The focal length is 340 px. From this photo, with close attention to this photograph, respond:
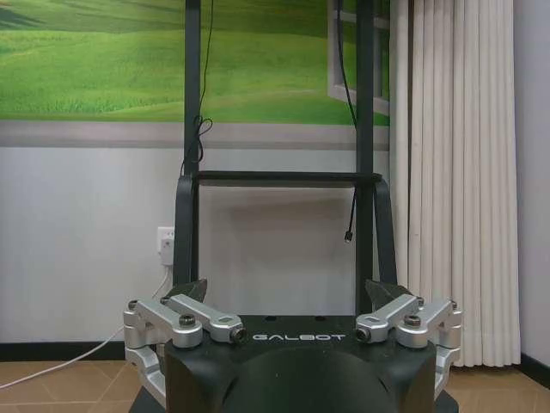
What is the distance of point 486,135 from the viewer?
39.90 inches

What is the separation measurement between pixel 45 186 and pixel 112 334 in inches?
20.74

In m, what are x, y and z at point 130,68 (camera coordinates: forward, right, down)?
(1.087, -0.457, -0.456)

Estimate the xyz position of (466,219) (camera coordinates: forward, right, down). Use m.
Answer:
(1.015, 0.593, 0.034)

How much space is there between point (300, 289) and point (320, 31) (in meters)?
0.869

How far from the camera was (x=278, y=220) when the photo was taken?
1.123m

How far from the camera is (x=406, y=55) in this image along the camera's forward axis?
3.340 feet

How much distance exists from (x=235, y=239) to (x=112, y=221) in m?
0.403

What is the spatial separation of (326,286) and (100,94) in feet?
3.190

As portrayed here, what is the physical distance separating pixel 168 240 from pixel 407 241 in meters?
0.746

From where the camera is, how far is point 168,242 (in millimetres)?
1078

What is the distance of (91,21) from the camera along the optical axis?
107.8 cm

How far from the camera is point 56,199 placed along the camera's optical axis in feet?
3.545

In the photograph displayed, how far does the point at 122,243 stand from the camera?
1.095 m

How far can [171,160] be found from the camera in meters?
1.101

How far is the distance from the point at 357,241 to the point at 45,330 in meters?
1.042

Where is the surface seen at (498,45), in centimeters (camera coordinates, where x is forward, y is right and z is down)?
(101.2, 68.9, -49.6)

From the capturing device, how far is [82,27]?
3.530 feet

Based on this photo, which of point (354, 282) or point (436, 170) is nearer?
point (436, 170)
